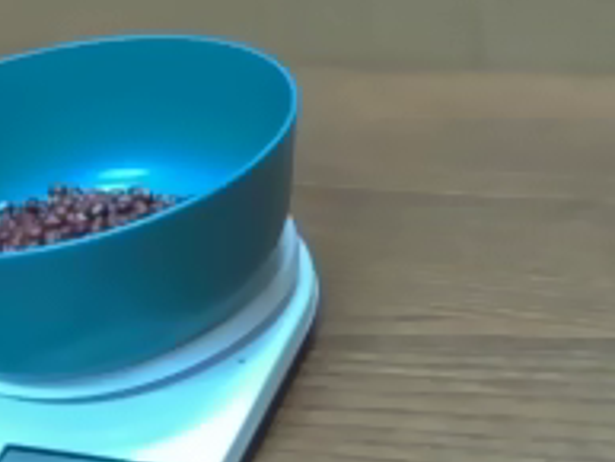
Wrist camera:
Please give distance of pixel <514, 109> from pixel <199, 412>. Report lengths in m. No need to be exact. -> 0.30 metres.
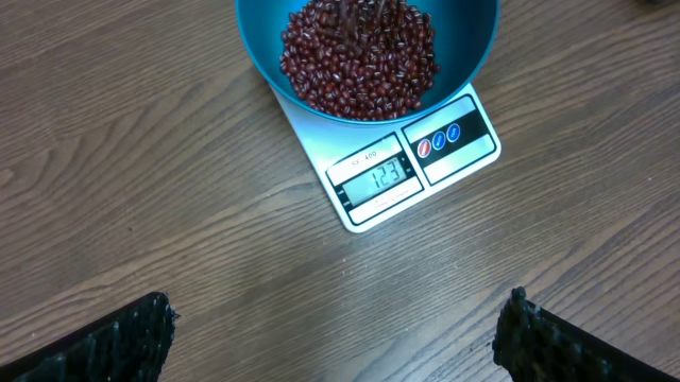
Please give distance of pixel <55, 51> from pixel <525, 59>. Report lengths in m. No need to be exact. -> 0.44 metres.
